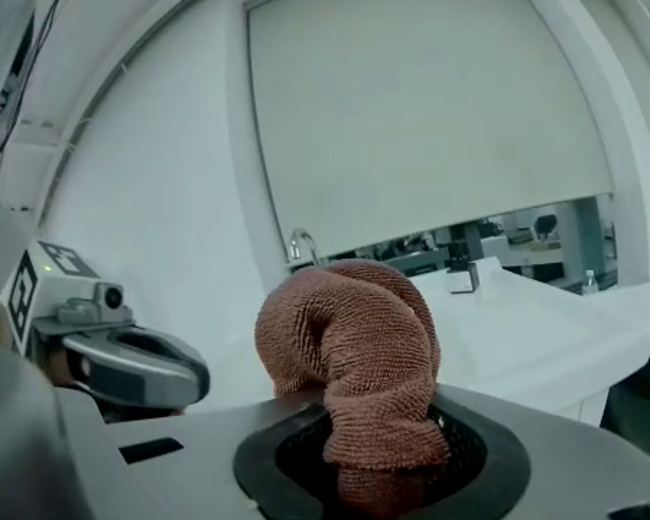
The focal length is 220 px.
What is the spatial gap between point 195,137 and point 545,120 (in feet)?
4.935

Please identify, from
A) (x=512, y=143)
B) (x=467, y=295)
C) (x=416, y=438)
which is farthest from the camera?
(x=512, y=143)

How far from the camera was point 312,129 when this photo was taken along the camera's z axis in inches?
34.05

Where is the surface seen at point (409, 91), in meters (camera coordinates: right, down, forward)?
(0.302, -0.693, 0.723)

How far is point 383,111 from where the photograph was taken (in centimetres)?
76.6

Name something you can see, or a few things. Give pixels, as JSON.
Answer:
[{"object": "bunched cloth", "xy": [348, 341]}]

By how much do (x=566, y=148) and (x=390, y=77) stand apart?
2.697 ft

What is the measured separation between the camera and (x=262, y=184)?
0.936m

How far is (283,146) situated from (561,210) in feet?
5.406

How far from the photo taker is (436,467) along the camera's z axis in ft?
0.174

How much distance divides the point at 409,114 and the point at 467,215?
46.4 centimetres

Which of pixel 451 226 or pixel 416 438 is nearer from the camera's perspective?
pixel 416 438

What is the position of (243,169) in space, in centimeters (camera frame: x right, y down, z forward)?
(-33.2, -35.5, 85.3)

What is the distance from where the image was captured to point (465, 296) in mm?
447

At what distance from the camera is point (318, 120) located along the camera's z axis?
0.854m

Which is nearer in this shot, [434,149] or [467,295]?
[467,295]

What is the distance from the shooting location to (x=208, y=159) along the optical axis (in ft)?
2.820

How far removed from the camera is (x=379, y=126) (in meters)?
0.778
